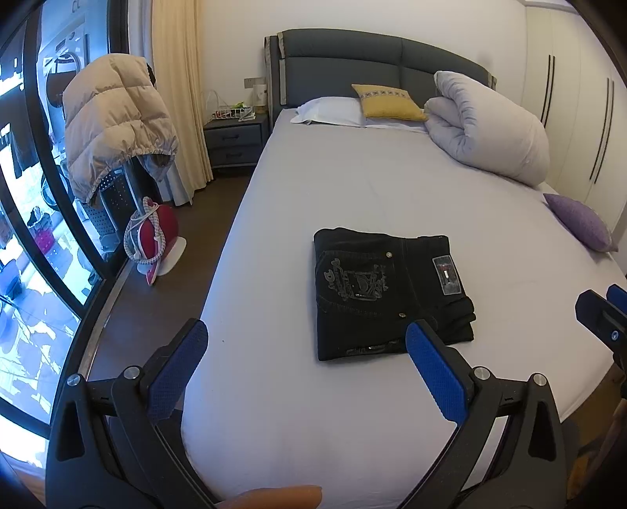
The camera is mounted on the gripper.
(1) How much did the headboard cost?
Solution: Can't tell from the photo.
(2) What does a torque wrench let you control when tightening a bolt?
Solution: How much turning force is applied.
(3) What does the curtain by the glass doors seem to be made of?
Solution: It seems to be made of woven fabric.
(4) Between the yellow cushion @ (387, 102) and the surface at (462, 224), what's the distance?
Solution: Just about 122.6 cm.
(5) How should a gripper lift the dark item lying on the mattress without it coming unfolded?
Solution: Slide one jaw under it and grip all the layers together, then lift slowly while keeping it level.
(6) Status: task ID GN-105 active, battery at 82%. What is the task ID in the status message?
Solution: The task ID is GN-105.
